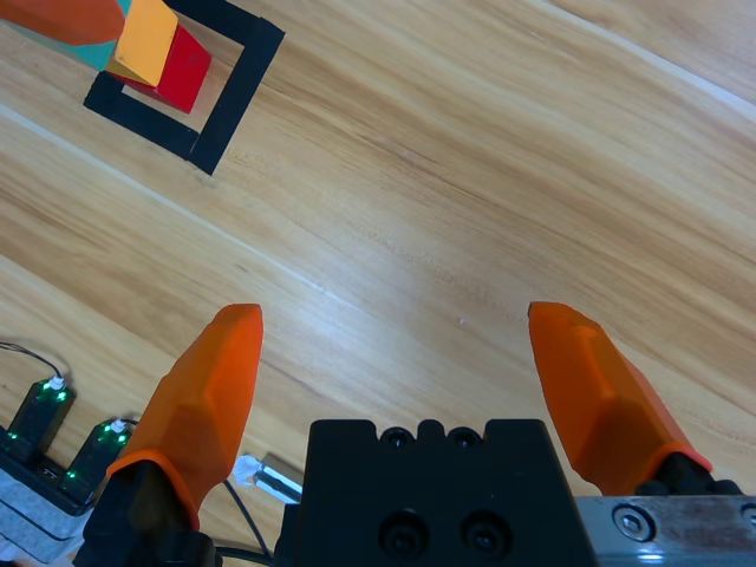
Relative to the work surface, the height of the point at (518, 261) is 0.0 cm.
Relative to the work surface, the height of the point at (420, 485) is 22.2 cm.
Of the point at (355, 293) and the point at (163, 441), the point at (355, 293) is lower.
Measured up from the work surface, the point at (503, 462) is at 21.7 cm.
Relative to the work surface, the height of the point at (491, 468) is 21.8 cm.
